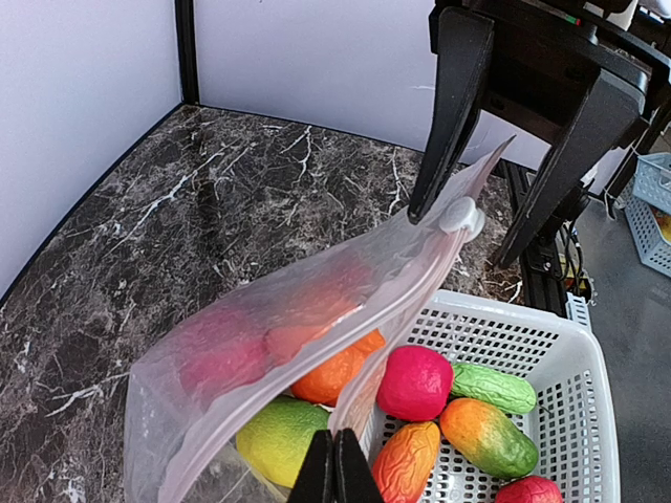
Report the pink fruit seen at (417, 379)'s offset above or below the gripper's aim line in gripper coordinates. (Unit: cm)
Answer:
Down 13.7 centimeters.
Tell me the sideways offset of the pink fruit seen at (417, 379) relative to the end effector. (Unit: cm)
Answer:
Right 7.7 centimeters.
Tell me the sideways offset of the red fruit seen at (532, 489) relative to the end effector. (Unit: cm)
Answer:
Right 18.5 centimeters.
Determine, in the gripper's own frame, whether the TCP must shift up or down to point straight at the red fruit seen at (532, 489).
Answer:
Down.
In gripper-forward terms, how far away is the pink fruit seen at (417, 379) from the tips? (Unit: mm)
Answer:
165 millimeters.
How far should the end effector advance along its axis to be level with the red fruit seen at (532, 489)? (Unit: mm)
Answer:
72 millimeters.
